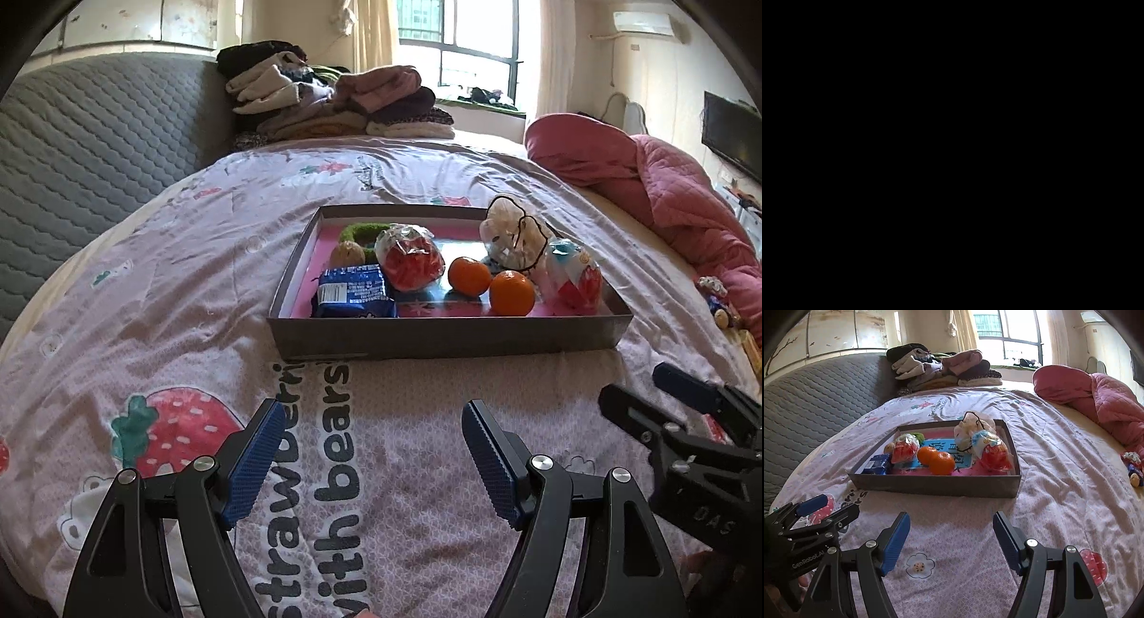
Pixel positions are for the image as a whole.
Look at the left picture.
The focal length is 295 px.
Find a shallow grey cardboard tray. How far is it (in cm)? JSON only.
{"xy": [448, 339], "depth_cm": 19.2}
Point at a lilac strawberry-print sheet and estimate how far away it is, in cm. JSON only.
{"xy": [191, 295], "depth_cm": 25.2}
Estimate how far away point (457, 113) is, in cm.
218.6
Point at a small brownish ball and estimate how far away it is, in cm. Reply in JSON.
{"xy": [346, 252], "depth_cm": 25.7}
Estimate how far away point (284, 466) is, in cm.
14.1
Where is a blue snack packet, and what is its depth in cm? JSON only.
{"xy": [355, 291], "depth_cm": 21.0}
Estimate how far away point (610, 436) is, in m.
0.143
